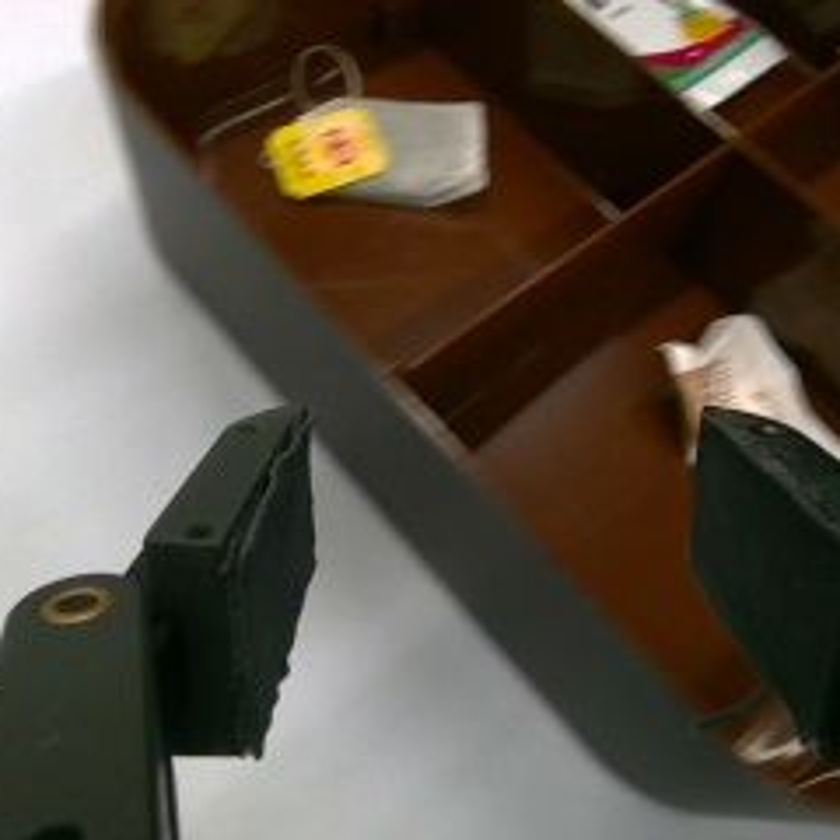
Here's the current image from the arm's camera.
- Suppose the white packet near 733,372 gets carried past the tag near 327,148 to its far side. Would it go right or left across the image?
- Left
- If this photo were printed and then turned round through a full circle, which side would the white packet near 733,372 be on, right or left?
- Right
